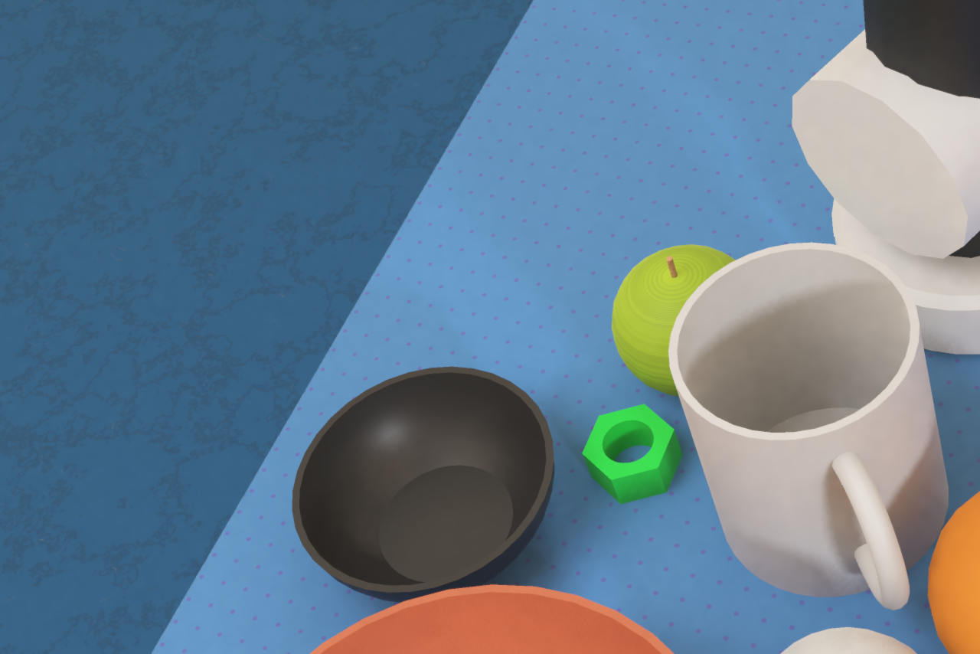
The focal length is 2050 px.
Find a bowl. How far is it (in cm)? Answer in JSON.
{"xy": [425, 483], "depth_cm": 82.8}
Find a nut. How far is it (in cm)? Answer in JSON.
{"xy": [624, 436], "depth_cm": 81.1}
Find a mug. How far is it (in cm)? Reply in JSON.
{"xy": [805, 373], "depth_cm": 78.1}
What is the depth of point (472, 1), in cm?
221.0
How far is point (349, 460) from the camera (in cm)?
82.4
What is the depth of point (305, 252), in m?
2.036
